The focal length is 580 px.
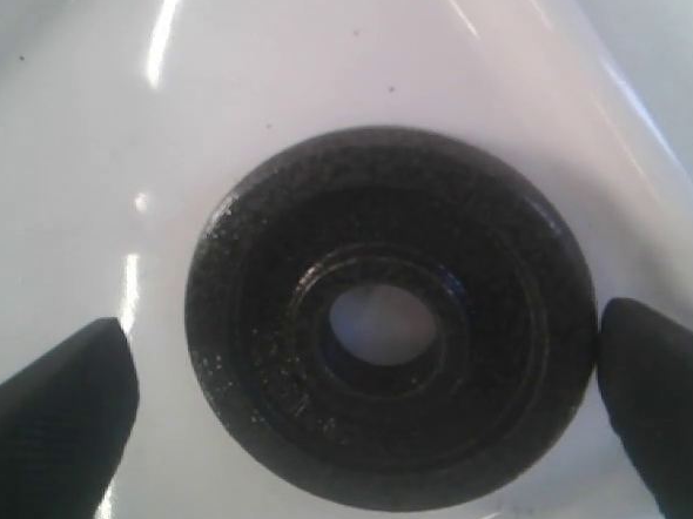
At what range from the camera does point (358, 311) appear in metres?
0.138

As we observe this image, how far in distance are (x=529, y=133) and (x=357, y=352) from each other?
2.56 inches

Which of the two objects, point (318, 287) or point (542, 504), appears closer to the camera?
point (318, 287)

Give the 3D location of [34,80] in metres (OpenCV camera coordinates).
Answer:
(-0.077, -0.044, 0.144)

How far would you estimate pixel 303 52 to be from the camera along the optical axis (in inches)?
5.29

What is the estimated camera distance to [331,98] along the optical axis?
136mm

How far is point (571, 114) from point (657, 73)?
2.1 centimetres

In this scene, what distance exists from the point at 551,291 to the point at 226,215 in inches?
2.75

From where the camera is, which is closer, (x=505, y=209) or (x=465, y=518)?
(x=505, y=209)

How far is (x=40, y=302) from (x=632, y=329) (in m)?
0.142

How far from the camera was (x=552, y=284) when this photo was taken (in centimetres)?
11.9

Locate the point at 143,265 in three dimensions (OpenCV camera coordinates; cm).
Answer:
(-5.2, 0.2, 15.0)

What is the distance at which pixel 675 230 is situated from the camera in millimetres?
131

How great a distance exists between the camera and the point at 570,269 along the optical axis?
0.387 feet

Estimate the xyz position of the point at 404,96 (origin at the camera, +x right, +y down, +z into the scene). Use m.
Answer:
(0.014, -0.038, 0.134)

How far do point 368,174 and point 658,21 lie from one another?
7.2 cm

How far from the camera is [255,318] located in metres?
0.129

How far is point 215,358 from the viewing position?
13.1 cm

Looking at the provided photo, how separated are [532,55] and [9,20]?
125 millimetres

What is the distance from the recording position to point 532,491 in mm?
150

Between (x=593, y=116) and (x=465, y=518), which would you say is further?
(x=465, y=518)
